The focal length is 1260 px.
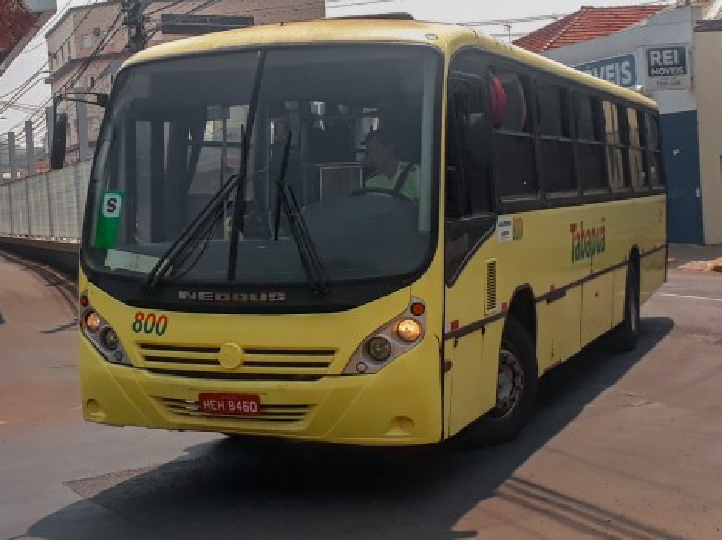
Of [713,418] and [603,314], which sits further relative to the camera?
[603,314]

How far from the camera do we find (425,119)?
768 centimetres

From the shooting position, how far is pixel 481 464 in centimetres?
862

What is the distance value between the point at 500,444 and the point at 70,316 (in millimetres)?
12743

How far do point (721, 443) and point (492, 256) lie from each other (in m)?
2.22

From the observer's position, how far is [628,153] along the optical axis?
553 inches

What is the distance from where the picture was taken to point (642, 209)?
14.7 m

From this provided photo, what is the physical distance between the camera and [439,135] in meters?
7.65

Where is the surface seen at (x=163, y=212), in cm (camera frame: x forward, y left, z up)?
(792, 124, 36)

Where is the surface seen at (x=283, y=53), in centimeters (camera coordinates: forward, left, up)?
(795, 49, 136)

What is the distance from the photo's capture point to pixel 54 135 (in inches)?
360

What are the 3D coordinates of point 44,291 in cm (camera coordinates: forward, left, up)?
(2345, 592, -40)

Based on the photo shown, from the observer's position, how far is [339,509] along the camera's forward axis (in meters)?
7.52

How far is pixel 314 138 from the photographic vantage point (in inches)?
304

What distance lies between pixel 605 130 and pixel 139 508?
7.00 m

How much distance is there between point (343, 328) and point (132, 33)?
16.8 m

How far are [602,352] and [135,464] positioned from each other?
21.7 ft

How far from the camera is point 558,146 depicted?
10.8 metres

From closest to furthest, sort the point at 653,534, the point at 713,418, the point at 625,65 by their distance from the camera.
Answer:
the point at 653,534
the point at 713,418
the point at 625,65

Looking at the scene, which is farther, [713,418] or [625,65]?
[625,65]

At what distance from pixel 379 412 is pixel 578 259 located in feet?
14.6

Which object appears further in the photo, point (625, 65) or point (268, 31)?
point (625, 65)

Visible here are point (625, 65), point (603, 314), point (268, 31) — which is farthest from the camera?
point (625, 65)
